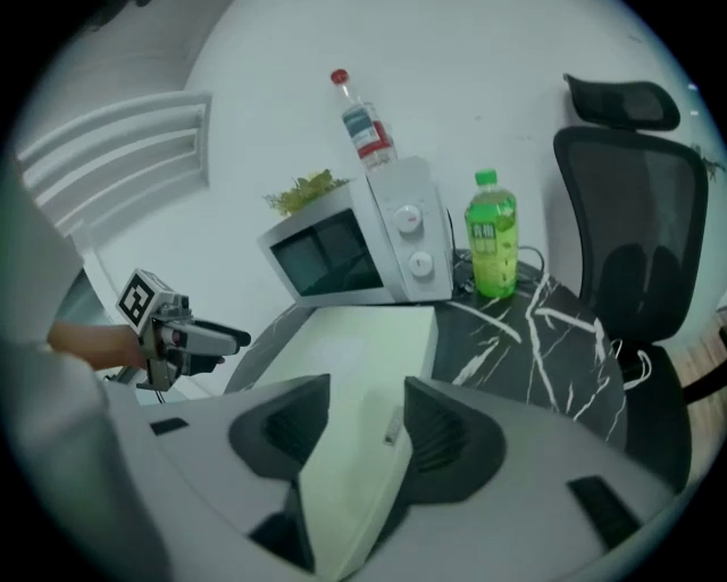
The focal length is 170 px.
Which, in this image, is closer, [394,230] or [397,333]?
[397,333]

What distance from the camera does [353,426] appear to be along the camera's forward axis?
14.0 centimetres

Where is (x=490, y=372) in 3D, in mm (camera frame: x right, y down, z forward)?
(157, 103, 176)

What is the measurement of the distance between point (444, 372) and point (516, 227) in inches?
8.83

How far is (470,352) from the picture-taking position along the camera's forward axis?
0.21 meters

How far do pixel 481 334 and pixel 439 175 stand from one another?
47.1cm

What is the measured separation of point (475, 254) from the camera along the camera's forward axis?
24.2cm

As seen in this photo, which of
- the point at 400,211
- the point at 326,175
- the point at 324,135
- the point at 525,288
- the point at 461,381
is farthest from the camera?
the point at 324,135

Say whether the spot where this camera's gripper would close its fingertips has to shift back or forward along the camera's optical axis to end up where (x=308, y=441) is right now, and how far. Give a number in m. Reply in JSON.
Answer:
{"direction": "back", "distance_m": 0.030}

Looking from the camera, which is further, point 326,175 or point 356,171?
point 356,171

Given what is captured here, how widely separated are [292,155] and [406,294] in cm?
72.7

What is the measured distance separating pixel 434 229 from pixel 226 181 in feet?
3.63

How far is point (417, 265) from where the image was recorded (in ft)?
0.85

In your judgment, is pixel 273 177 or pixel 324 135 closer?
pixel 324 135

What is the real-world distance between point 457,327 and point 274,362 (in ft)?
1.04

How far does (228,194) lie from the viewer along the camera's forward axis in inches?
28.08

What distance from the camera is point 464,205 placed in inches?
18.09

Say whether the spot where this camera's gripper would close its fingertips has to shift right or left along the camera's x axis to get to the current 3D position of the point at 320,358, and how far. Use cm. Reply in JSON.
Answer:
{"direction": "left", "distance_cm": 5.9}

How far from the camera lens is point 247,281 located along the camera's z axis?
0.92m

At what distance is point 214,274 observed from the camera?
0.74m

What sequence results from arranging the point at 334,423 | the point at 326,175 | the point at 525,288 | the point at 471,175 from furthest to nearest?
the point at 471,175 → the point at 326,175 → the point at 525,288 → the point at 334,423

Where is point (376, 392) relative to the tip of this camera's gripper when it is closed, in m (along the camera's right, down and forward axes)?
(0.018, 0.054, 0.056)

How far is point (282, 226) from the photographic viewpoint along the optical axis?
34.6cm

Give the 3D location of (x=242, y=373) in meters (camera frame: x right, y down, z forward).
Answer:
(-0.328, 0.220, 0.371)

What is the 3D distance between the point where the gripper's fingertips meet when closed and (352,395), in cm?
8.9

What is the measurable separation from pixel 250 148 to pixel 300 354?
1.00 metres

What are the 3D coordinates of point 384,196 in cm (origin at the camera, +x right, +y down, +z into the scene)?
(2.7, -13.6, 22.6)
